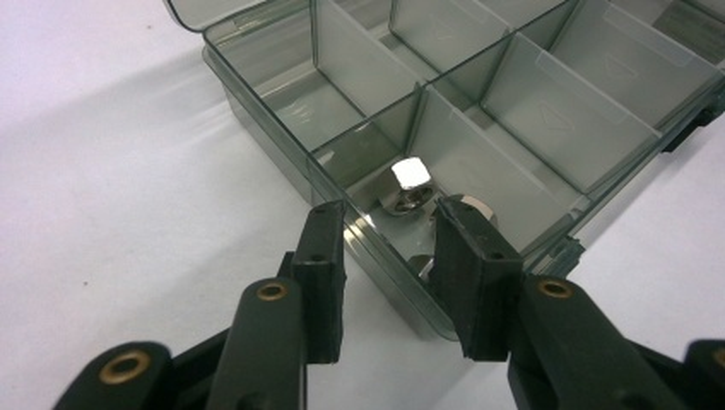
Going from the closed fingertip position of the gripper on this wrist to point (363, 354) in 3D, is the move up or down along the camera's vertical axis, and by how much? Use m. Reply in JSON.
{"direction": "down", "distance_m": 0.043}

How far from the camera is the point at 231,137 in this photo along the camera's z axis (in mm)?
160

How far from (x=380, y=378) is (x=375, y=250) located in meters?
0.054

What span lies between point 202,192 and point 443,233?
10.2 cm

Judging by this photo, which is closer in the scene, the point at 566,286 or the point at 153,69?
the point at 566,286

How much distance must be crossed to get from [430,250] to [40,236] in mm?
142

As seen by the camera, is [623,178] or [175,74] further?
[175,74]

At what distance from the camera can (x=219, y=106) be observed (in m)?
0.167

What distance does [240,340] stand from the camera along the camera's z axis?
0.175ft

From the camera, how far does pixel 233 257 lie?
0.136m

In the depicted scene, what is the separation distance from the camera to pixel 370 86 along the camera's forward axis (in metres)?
0.152

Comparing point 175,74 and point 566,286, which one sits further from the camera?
point 175,74

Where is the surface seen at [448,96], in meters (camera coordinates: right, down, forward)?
(0.034, -0.043, 0.146)

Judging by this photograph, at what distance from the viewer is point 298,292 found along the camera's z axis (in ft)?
0.211

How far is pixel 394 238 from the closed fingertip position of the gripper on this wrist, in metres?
0.024

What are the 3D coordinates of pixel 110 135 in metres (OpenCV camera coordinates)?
(-0.106, -0.029, 0.155)

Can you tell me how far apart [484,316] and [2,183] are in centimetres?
17.9

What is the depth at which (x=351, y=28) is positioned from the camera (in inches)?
5.47

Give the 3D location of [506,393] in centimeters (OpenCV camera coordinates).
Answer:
(4.8, 6.2, 12.2)

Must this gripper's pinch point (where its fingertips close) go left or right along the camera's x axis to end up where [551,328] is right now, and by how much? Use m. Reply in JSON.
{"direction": "right", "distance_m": 0.018}

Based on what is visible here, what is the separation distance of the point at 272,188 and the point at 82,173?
75mm

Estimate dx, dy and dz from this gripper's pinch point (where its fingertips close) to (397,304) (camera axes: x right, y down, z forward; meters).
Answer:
(0.003, 0.028, 0.018)

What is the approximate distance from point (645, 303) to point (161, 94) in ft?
0.718

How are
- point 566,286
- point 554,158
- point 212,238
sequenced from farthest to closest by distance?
1. point 554,158
2. point 212,238
3. point 566,286

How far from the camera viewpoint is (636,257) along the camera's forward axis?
14.8 cm

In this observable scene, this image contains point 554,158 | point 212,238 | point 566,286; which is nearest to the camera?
point 566,286

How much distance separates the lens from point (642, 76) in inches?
6.30
